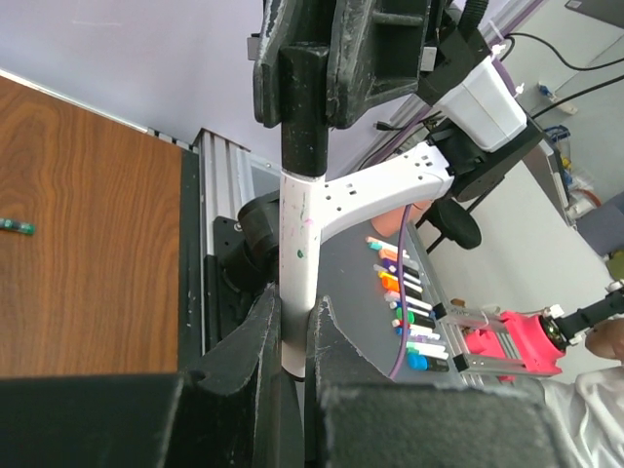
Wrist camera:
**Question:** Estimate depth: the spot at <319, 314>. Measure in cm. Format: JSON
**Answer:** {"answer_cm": 11.3}

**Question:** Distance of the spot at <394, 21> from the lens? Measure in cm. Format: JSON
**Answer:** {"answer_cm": 11.9}

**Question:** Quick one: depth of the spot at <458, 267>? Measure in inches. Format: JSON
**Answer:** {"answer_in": 96.7}

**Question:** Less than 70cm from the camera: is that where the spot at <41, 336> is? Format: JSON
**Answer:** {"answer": true}

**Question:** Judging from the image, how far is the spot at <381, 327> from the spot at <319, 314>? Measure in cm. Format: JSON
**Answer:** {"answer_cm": 57.9}

